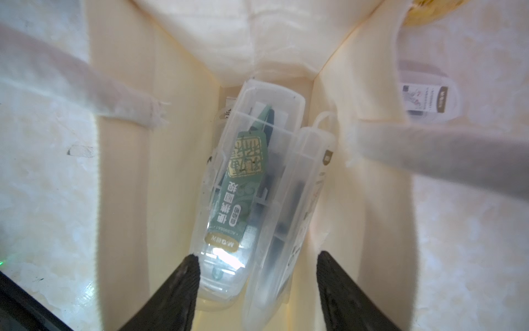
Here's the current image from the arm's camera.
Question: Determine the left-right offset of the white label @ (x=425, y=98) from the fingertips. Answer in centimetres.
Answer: Right: 16.8 centimetres

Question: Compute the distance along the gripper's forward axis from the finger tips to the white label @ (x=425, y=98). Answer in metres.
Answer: 0.133 metres

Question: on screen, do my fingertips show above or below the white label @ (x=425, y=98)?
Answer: Below

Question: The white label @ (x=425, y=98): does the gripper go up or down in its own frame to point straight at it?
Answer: Up

